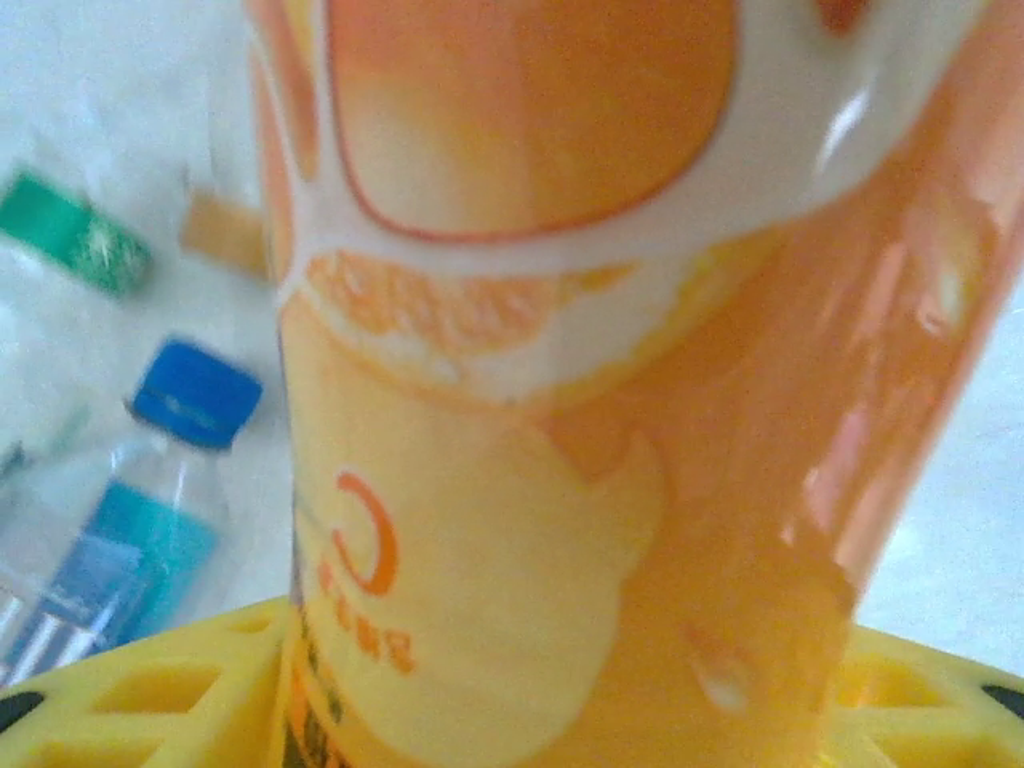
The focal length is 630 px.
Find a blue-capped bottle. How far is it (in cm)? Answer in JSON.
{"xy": [148, 548], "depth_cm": 19.3}
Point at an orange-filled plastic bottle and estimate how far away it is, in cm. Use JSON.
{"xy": [605, 559], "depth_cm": 5.9}
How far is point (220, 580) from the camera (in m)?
0.20
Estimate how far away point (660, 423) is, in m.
0.06
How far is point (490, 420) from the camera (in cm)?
6.2
